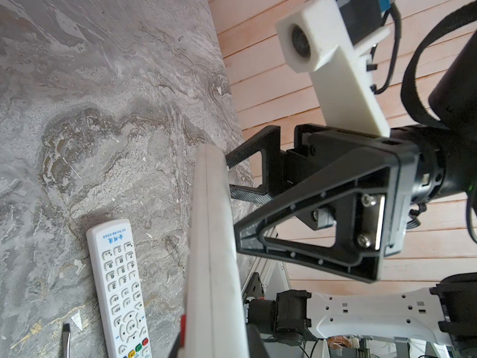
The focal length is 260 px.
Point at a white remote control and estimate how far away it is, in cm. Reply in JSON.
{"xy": [111, 237], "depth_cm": 27.8}
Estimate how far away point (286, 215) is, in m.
0.13
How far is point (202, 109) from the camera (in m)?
0.52
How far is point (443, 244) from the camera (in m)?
0.66
